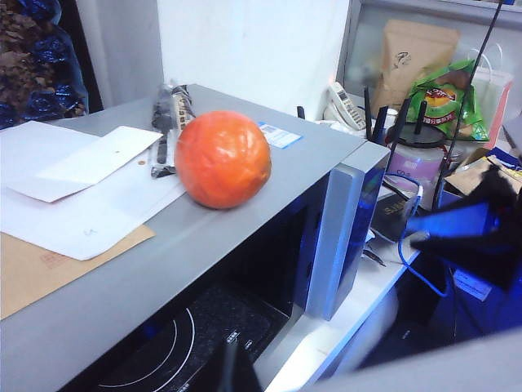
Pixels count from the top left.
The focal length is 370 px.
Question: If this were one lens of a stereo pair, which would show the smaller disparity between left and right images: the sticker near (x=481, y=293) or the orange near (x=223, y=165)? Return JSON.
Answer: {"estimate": "the sticker"}

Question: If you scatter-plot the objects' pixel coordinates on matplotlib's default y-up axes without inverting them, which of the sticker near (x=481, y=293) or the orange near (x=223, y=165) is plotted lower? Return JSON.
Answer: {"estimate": "the orange"}

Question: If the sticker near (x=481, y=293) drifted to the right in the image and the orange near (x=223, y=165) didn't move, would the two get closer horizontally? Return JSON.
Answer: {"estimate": "no"}

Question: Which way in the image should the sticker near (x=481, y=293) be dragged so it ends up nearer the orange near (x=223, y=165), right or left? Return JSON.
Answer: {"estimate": "left"}

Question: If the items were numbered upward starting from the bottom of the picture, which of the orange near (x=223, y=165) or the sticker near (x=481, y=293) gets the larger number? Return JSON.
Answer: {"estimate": "the orange"}

